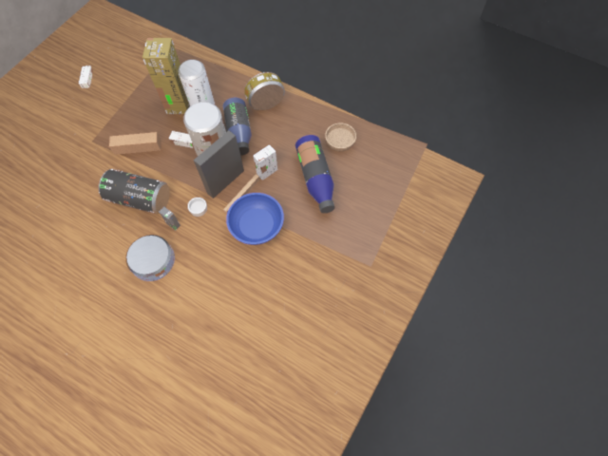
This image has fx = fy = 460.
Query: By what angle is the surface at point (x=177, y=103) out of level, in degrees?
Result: 90 degrees
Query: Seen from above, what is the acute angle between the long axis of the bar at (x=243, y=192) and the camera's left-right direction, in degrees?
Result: 53 degrees
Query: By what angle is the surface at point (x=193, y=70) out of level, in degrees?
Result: 1 degree
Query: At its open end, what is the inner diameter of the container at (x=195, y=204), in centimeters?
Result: 3.3 centimeters
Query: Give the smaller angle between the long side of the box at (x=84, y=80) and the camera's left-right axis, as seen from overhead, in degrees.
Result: 87 degrees
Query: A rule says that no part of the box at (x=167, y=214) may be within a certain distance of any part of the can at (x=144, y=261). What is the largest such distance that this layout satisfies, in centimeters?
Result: 3.1 centimeters
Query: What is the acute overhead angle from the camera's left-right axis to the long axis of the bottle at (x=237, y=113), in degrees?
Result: 78 degrees
